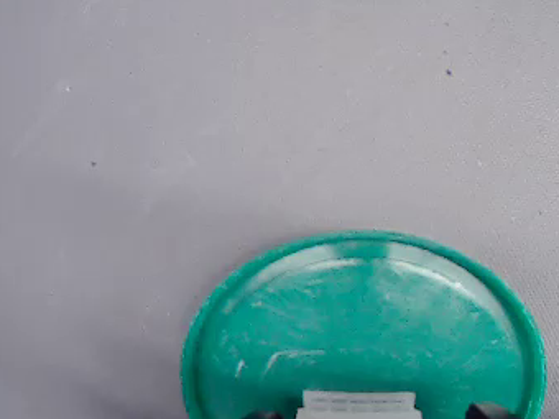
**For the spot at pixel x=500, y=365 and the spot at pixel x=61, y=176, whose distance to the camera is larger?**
the spot at pixel x=61, y=176

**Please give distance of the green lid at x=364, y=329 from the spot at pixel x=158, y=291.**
4.9 cm

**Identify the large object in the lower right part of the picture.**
It is a round green plastic lid or shallow dish with a raised rim.

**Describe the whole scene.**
A plain grey surface with a few small dark and light specks fills most of the view. A scuffed, shiny green disc with a raised rim lies toward the lower right, cut off by the bottom of the frame. A whitish ridged piece and some dark shapes, probably parts of the gripper, show along the bottom edge.

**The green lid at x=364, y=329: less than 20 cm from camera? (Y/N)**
Y

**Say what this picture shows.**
A round green plastic object with a raised rim, like a lid or shallow dish, sits on a plain grey surface, with a pale ridged piece in front of it at the bottom edge.

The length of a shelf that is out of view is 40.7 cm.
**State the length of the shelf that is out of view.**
40.7 cm

